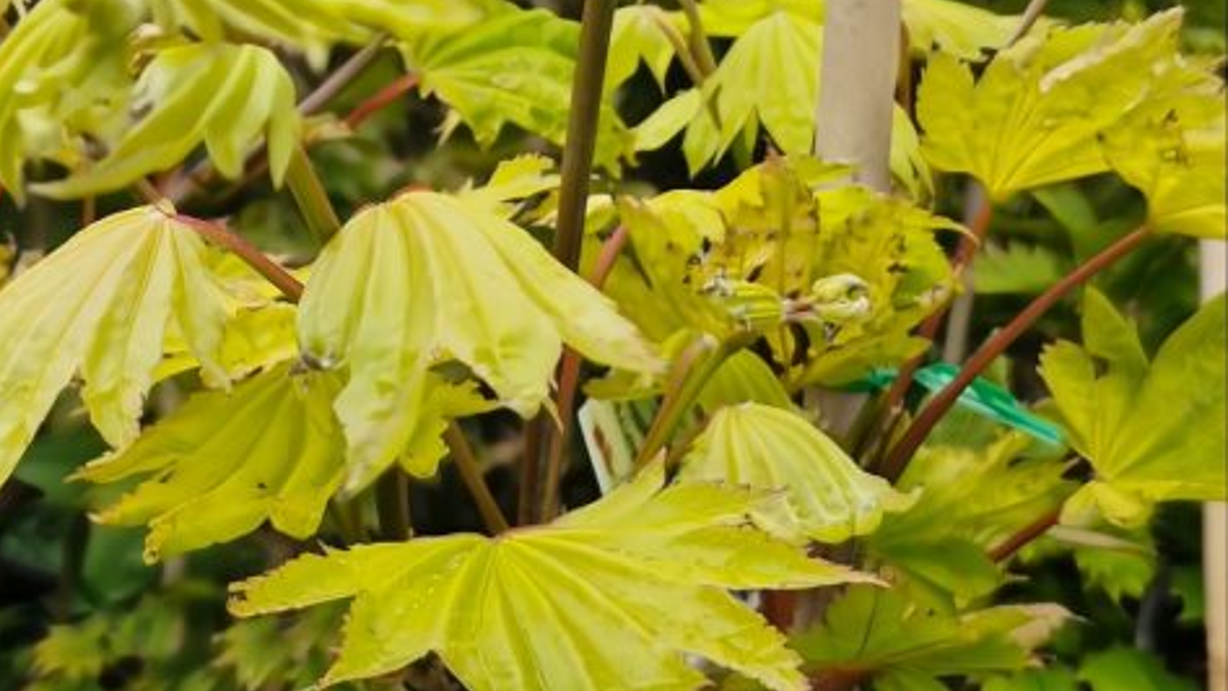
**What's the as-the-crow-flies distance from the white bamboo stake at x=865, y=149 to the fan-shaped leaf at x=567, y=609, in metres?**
approx. 0.115 m

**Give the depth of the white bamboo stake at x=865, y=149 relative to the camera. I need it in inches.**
approx. 17.4 in

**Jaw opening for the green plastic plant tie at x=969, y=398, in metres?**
approx. 0.006 m

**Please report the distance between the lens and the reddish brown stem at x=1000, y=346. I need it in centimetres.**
approx. 44.8 cm

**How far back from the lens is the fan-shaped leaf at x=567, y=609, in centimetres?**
approx. 37.3 cm

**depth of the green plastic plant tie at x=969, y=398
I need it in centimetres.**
approx. 43.7 cm

